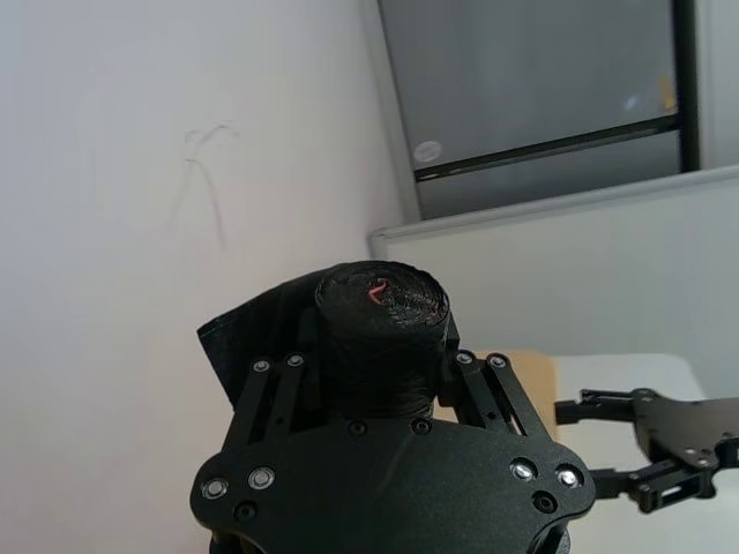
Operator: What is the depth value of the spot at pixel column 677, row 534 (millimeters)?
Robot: 478 millimeters
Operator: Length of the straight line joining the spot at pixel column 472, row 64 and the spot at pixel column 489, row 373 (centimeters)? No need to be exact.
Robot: 122 centimeters
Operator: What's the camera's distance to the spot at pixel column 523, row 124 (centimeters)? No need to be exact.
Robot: 120 centimeters
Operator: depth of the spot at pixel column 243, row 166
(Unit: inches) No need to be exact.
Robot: 22 inches
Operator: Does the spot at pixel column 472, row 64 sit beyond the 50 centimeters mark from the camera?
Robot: yes
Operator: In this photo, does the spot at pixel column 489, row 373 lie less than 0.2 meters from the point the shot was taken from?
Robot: yes
